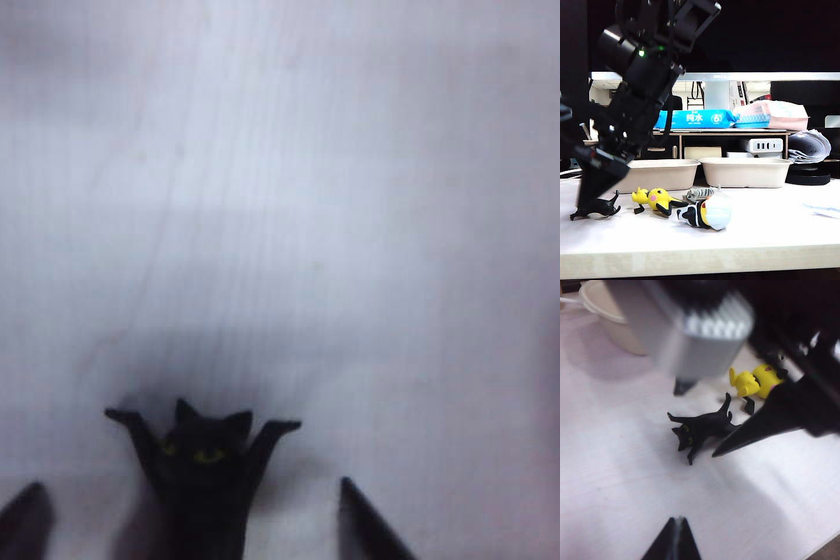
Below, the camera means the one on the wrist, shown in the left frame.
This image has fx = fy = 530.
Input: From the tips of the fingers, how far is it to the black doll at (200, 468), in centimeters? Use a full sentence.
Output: The separation between the fingertips and the black doll at (200, 468) measures 1 centimeter.
